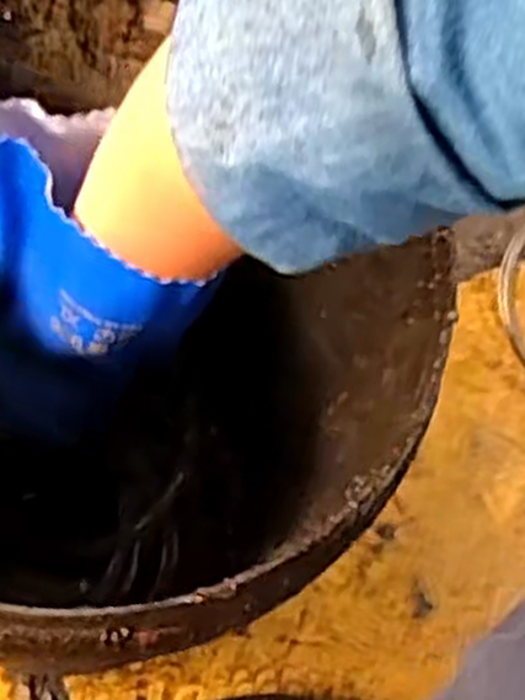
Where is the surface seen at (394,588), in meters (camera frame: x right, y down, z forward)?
(0.093, 0.167, 0.676)

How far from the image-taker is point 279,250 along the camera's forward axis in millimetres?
298

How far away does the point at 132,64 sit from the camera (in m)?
0.50

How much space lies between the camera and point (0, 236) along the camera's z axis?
40.9cm

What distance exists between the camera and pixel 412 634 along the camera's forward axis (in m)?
0.67

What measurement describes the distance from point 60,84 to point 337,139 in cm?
29.2

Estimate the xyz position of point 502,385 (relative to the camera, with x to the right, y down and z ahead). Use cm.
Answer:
(17.5, 3.0, 74.2)

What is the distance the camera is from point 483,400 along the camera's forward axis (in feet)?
2.43

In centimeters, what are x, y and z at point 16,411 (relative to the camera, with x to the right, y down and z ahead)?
(-11.9, 3.0, 46.8)

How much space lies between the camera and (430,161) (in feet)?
0.82

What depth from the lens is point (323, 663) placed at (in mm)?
643

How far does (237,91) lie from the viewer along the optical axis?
0.26 metres

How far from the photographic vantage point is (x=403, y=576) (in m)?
0.68

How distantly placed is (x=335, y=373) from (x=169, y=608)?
0.22 m
